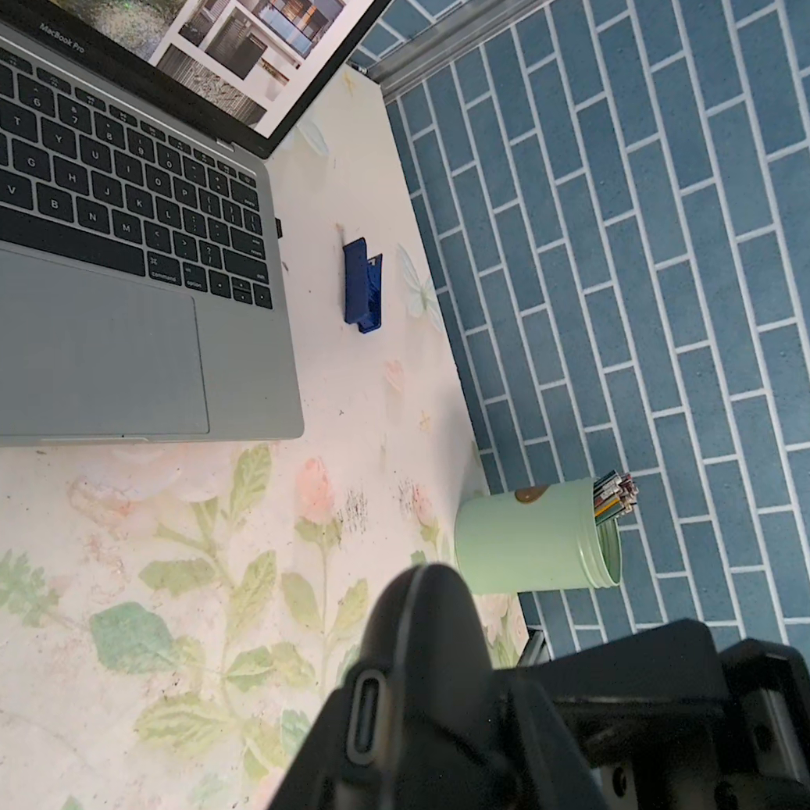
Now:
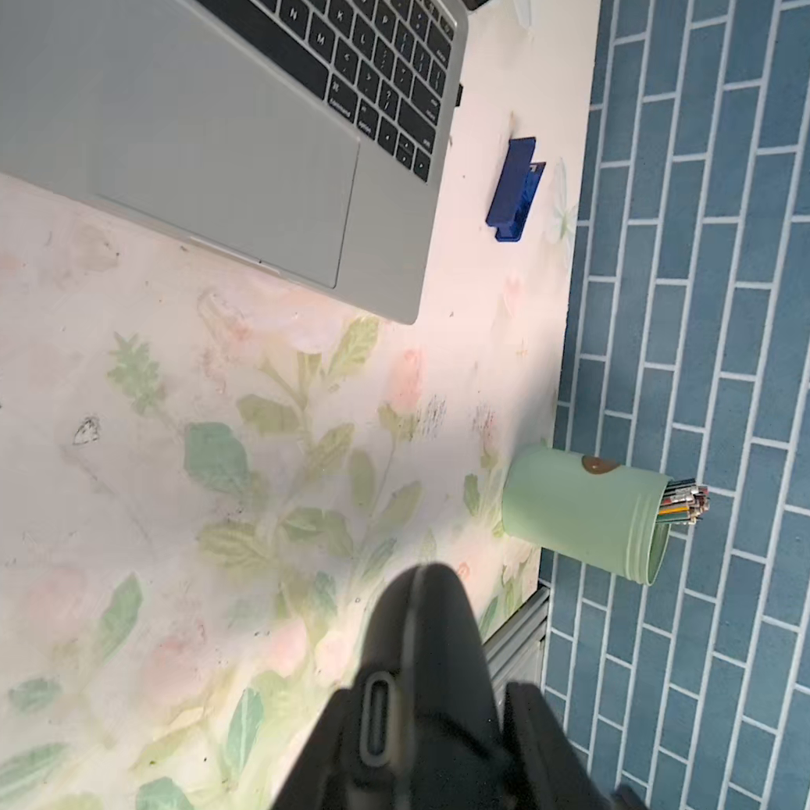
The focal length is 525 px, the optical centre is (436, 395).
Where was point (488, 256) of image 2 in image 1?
[359, 349]
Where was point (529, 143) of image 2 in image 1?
[360, 244]
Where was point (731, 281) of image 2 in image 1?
[579, 291]
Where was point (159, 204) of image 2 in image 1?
[0, 421]
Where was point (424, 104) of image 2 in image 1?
[247, 246]
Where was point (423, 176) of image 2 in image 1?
[267, 304]
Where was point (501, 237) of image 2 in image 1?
[364, 328]
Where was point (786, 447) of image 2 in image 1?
[682, 410]
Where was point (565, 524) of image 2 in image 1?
[521, 561]
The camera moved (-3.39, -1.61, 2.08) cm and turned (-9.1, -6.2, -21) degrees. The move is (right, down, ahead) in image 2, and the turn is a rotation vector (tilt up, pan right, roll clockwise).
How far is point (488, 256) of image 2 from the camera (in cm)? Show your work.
In image 1: (359, 349)
Lens distortion: small, but non-square pixels can throw off triangulation
Depth ~ 47.4 cm
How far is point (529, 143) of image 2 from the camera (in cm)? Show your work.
In image 1: (360, 244)
Lens distortion: small, but non-square pixels can throw off triangulation
Depth ~ 46.3 cm
